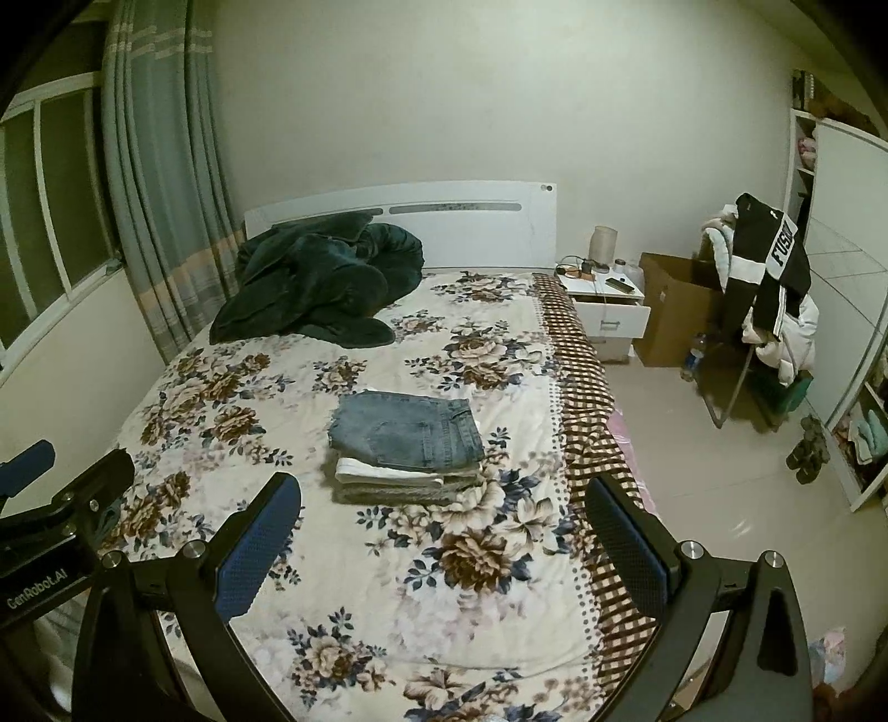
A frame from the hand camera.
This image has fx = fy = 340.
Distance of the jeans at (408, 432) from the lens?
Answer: 74.2 cm.
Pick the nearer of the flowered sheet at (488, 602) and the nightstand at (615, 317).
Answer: The flowered sheet.
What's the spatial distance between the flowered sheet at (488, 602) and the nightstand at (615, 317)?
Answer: 153.4 cm.
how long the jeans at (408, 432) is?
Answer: 32.0 cm.
